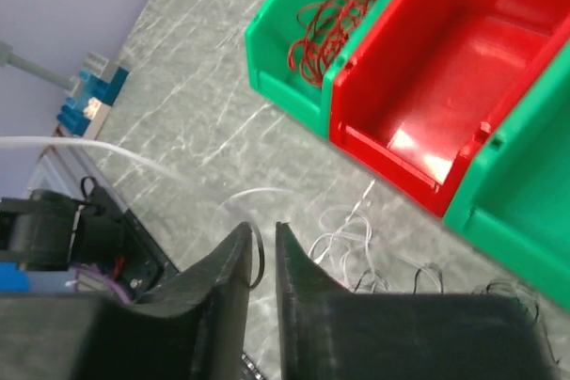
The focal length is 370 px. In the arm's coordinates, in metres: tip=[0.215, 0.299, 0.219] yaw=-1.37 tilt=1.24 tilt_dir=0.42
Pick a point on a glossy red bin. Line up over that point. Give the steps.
Glossy red bin: at (453, 53)
Where the gripper would land: (402, 265)
Gap right in the image ≈ 0.065 m
Gap up in the image ≈ 0.183 m
Image right, in the arm's axes = (cos(yaw), sin(yaw)) = (cos(-1.37), sin(-1.37)) = (0.199, -0.980)
Image up, in the arm's axes = (-sin(yaw), cos(yaw)) = (0.980, 0.199)
Move = gap right * image right + gap up * image up = 0.065 * (0.199, -0.980) + 0.183 * (0.980, 0.199) = (0.192, -0.027) m
Target = tip + move = (0.215, 0.299) + (0.192, -0.027) = (0.407, 0.272) m
Distance to move = sqrt(0.192^2 + (-0.027)^2) = 0.194 m
Lined up before moving (within 0.02 m)? 0.194 >= 0.02, so no
